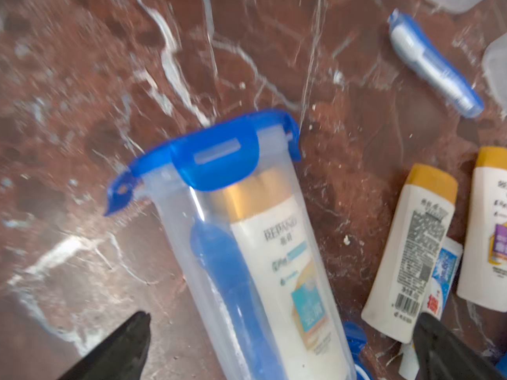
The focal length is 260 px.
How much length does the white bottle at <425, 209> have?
11.8cm.
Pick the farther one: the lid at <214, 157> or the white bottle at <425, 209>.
The white bottle.
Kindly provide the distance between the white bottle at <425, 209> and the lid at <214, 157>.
16.5cm.
